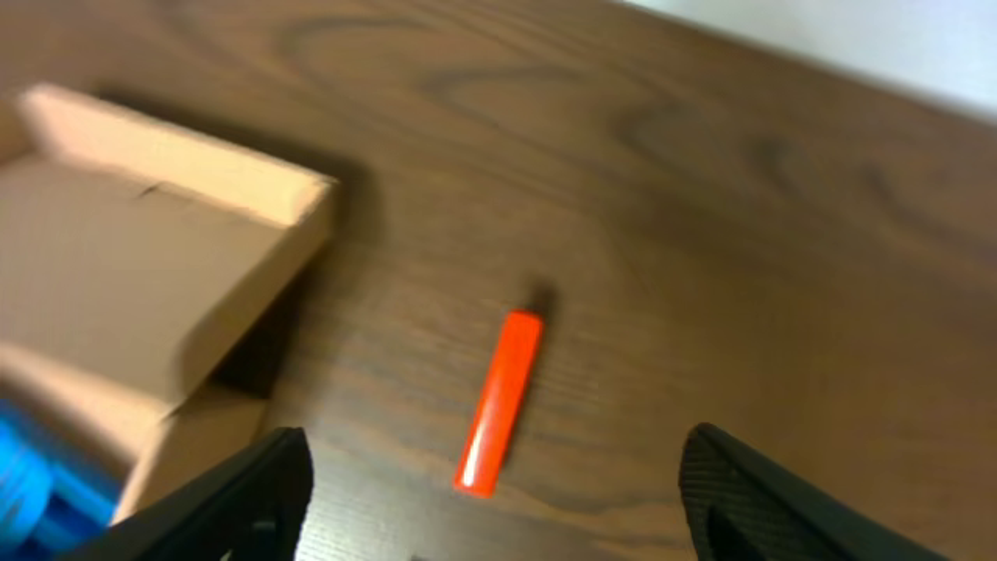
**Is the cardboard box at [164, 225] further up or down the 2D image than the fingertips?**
up

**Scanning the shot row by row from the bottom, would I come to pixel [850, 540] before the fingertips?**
yes

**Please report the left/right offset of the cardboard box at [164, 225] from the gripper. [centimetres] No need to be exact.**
19 cm to the left

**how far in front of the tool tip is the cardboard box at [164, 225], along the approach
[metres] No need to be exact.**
0.20 m

